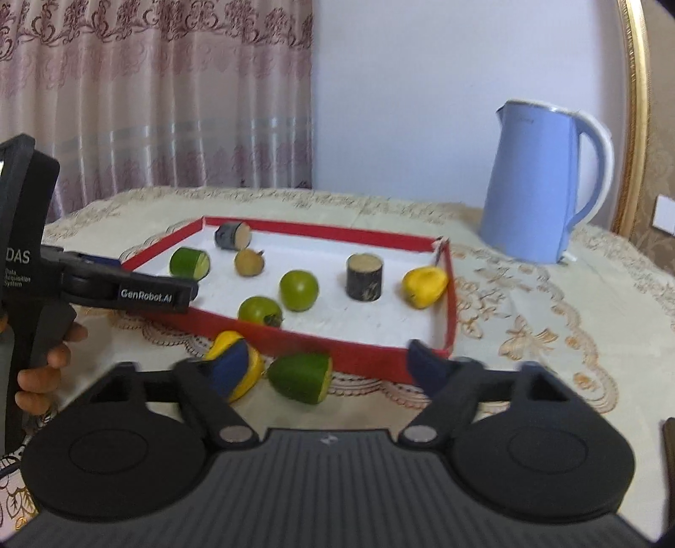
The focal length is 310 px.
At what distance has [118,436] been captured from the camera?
0.152ft

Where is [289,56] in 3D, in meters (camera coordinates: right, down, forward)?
(-0.168, -0.916, 1.145)

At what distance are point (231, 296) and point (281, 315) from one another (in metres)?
0.079

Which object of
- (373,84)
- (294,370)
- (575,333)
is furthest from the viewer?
(373,84)

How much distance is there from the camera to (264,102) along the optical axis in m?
1.166

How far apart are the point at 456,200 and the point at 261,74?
36.51 inches

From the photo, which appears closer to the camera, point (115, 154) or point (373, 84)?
point (115, 154)

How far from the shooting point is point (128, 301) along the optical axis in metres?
0.155

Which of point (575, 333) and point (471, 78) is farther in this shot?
point (471, 78)

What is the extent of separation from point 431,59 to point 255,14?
2.436 ft

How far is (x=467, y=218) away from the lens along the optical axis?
54.3cm

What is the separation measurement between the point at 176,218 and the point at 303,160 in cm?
98.3

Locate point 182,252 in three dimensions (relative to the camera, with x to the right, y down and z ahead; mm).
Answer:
(-155, -15, 309)

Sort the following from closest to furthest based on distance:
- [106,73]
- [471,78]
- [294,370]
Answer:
[294,370]
[106,73]
[471,78]

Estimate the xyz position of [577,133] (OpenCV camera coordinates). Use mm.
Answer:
(349, -186, 306)

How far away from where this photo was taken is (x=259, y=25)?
3.302 feet

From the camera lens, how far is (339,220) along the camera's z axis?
0.503 m

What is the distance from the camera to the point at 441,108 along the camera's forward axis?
3.221 feet

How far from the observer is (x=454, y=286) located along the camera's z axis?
252 mm

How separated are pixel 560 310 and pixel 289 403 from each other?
298 mm

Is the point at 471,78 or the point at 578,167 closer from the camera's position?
the point at 578,167

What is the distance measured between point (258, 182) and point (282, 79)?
47.2 cm

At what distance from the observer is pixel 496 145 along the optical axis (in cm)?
91.8
